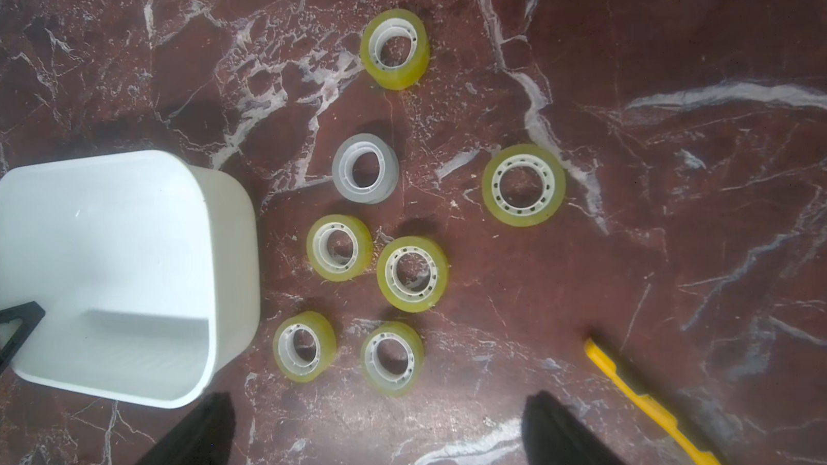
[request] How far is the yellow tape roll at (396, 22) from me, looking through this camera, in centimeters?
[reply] Roughly 25 cm.
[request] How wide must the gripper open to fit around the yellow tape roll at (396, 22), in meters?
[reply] Looks like 0.05 m.
